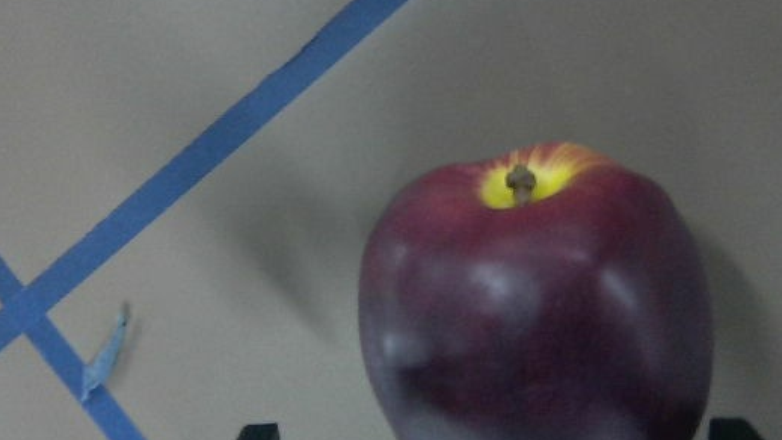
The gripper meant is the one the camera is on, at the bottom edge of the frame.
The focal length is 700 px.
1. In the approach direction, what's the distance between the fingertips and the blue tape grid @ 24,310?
4.9cm.
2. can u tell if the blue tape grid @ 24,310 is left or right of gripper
Left.
